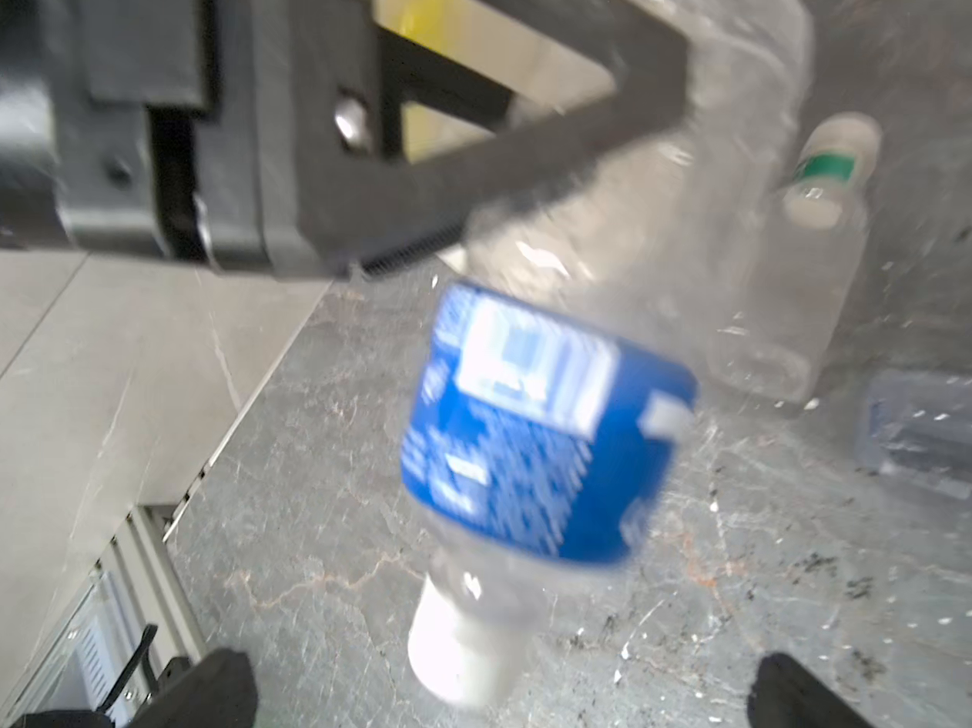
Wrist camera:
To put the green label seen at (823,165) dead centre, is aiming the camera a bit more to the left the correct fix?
No.

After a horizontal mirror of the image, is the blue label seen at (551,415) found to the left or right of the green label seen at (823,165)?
Right.

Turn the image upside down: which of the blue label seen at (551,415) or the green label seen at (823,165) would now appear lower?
The green label.

